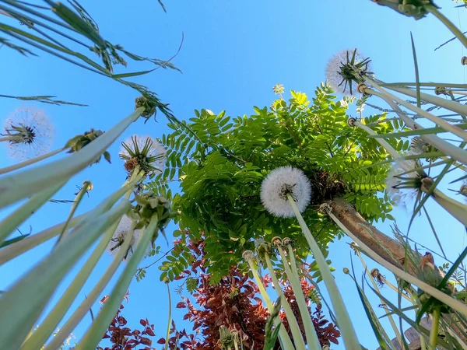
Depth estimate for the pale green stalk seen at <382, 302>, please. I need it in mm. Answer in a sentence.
The camera is 698mm from the pale green stalk seen at <382, 302>.
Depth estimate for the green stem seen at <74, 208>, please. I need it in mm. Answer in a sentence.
The camera is 436mm from the green stem seen at <74, 208>.
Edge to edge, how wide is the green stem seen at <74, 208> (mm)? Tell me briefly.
4mm, roughly.
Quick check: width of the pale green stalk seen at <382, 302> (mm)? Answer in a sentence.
It's about 4mm across.
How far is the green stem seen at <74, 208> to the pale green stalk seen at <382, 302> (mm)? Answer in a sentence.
My estimate is 441mm.
